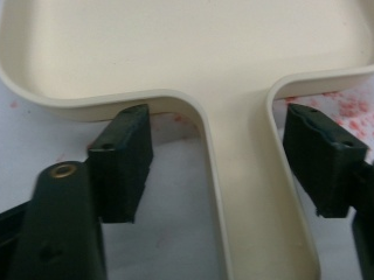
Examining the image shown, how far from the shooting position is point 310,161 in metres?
0.079

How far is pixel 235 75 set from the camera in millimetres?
118

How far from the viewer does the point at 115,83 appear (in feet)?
0.396

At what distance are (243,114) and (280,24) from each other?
57mm

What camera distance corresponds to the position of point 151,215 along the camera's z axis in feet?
0.324

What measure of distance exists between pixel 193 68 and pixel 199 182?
5.5 centimetres

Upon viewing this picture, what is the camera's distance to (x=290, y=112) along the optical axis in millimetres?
90

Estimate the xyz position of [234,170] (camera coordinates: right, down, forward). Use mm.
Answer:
(19, 13, 103)

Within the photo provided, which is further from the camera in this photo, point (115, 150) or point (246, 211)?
point (246, 211)

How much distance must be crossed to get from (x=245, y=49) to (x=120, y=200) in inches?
3.66

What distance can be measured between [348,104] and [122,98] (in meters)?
0.100

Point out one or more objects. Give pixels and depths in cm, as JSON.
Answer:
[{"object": "dustpan", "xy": [202, 52], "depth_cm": 12.4}]

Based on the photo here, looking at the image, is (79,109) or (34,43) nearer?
(79,109)

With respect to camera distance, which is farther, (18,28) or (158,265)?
(18,28)

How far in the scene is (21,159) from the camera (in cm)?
11.0

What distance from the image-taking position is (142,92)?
3.65 inches

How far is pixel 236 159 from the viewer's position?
0.104 m

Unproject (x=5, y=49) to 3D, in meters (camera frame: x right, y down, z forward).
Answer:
(-0.079, -0.040, 0.116)
